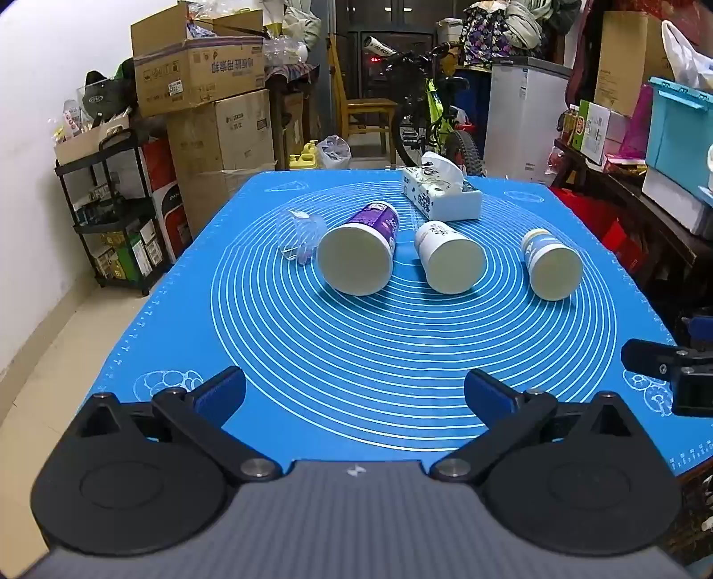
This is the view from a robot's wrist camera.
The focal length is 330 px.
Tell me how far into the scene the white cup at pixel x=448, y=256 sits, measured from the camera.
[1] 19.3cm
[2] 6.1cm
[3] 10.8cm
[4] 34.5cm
[4]
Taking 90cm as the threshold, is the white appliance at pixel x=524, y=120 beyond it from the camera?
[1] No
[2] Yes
[2]
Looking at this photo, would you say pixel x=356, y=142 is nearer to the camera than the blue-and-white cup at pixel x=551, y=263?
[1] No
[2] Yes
[1]
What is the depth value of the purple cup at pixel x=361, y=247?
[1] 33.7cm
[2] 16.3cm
[1]
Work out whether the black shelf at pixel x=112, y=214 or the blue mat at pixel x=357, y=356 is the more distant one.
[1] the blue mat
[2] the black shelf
[2]
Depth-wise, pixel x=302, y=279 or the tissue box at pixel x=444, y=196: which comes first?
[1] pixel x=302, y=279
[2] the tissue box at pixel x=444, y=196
[1]
